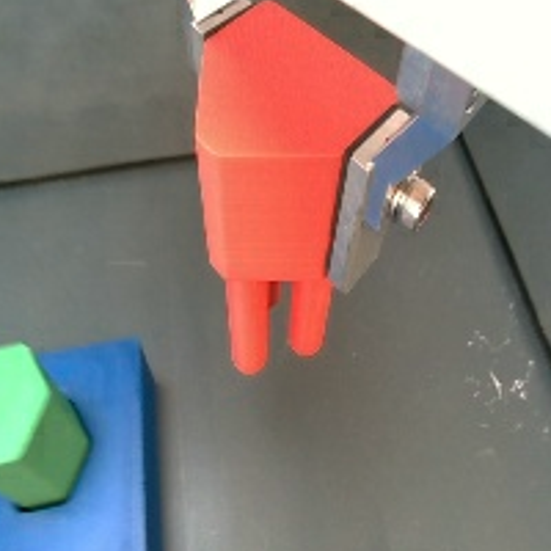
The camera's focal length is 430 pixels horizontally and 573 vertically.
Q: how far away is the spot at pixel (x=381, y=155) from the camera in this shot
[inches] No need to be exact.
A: 4 in
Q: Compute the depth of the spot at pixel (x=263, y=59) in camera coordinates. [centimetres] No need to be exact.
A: 13 cm
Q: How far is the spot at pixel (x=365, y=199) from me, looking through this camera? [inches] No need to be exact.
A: 4 in
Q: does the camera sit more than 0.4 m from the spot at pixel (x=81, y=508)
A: nope
